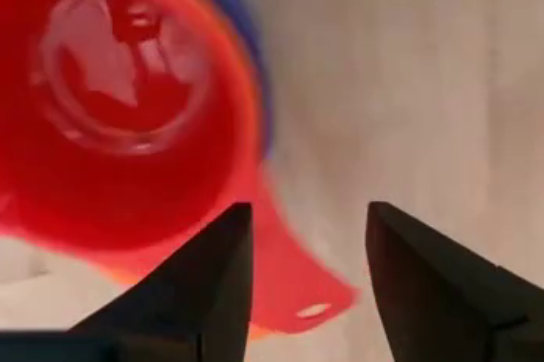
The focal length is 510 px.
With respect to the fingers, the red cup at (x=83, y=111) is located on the left.
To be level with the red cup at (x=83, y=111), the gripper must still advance 6.1 cm.
